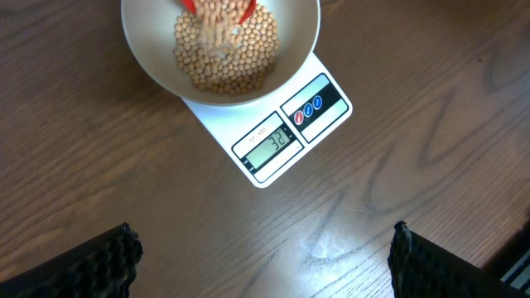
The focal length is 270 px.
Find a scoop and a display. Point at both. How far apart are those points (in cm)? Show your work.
Scoop: at (245, 16), depth ~ 28.4 cm
Display: at (277, 141), depth ~ 31.1 cm
Difference across the image ~ 13.5 cm
Depth difference = 31.1 - 28.4 = 2.7 cm
Straight-line distance = sqrt(difference across the image**2 + depth difference**2) = sqrt(13.5**2 + 2.7**2) = 13.8 cm
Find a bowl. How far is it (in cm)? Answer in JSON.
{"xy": [150, 16], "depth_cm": 25.3}
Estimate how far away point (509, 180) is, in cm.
35.0
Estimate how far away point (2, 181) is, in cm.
29.8
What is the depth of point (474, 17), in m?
0.360
